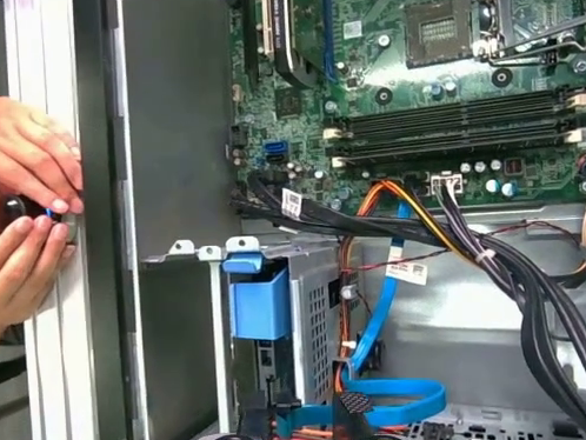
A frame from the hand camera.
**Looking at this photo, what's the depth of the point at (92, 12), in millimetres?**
Around 228 millimetres.

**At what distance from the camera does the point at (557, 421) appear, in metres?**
Roughly 0.307 metres from the viewpoint.

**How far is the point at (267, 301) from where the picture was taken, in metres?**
Maybe 0.213 metres.

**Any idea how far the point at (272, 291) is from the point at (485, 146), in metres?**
Best guess: 0.162 metres.

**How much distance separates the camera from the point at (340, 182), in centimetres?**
It's 34.3 centimetres away.

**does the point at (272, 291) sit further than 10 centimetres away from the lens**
Yes.

